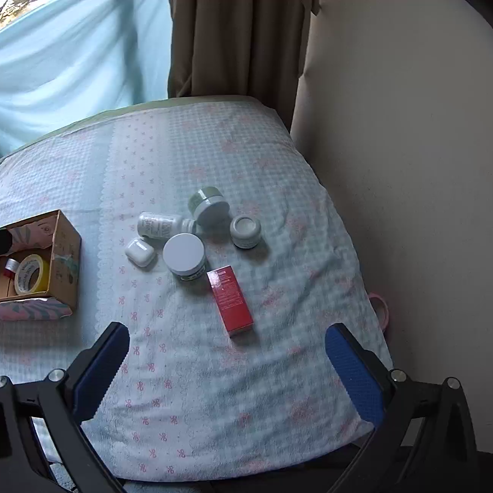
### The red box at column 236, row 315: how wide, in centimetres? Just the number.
4.1

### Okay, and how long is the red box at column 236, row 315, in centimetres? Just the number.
10.6

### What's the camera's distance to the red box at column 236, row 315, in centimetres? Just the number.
33.7

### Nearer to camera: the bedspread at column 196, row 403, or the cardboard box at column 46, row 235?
bedspread

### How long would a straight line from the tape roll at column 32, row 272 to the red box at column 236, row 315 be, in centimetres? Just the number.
45.6

